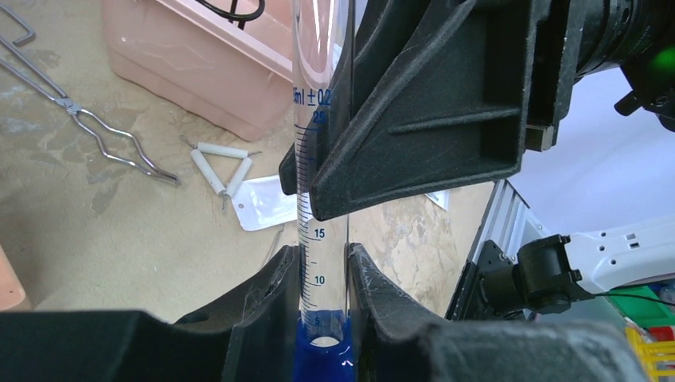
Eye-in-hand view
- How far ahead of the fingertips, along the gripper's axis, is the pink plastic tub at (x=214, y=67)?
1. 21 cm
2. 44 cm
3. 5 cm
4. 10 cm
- 1
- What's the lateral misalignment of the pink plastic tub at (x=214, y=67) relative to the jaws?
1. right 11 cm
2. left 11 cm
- 2
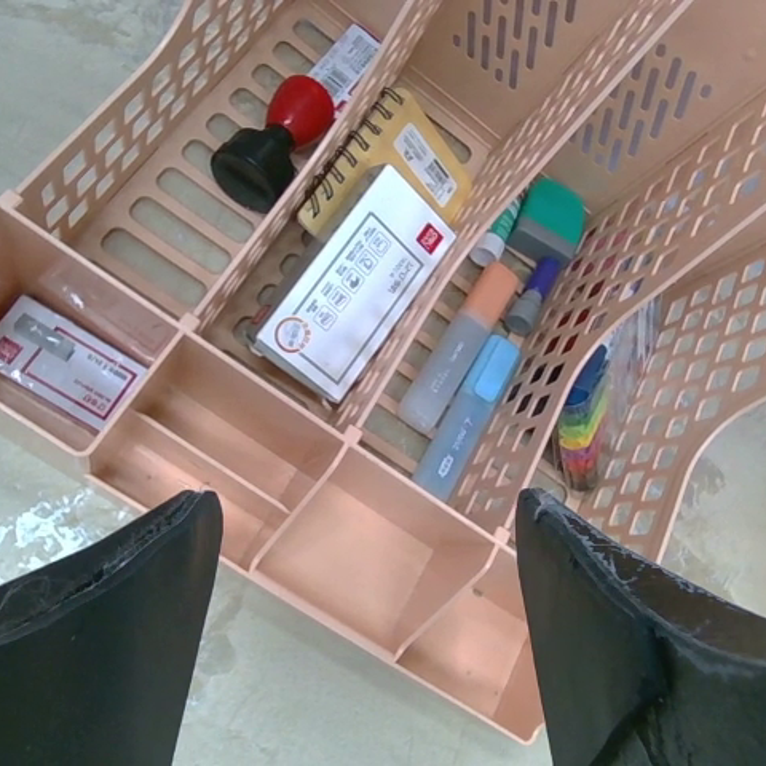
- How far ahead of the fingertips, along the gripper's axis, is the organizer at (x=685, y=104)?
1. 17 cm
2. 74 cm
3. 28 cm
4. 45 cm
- 3
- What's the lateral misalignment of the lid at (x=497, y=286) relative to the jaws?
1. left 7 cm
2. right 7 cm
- 2
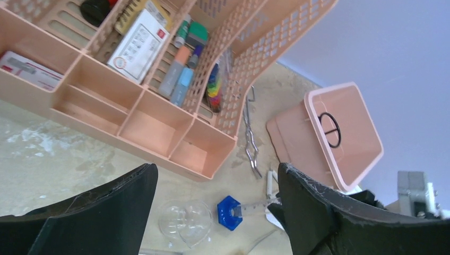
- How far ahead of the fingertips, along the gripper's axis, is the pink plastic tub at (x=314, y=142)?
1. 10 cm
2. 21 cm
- 2
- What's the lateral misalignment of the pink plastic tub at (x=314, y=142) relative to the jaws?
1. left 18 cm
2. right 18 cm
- 2
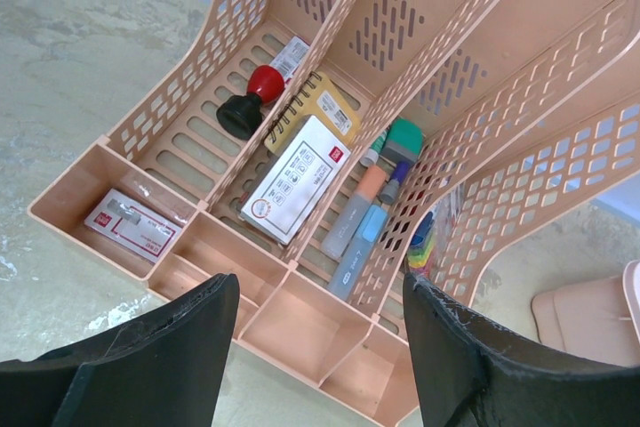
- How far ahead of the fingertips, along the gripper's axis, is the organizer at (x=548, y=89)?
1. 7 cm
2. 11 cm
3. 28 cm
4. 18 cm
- 4
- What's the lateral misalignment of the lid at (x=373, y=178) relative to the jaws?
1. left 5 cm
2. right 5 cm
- 2
